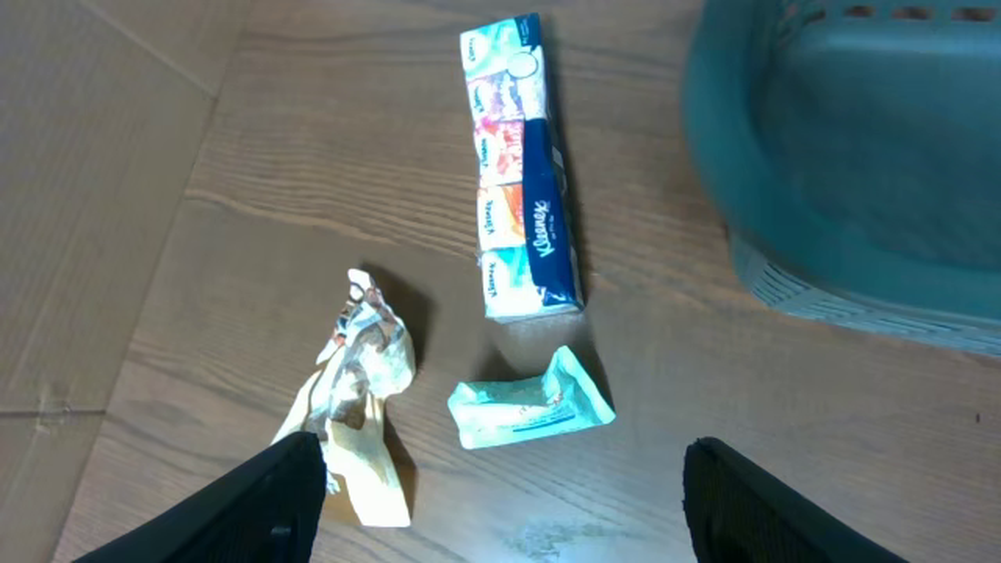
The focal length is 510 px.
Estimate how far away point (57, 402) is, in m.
0.513
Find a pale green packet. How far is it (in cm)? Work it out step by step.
Pixel: (548, 405)
Endpoints: (458, 426), (592, 382)
Size in the image = sqrt((592 - 458)**2 + (426 - 382)**2) = 141 px
Real size ~ 11.2 cm
Distance from the camera = focal length * real size / size in the image = 510 * 11.2 / 141 = 40.5 cm
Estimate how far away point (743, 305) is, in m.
0.403
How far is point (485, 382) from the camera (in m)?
0.411
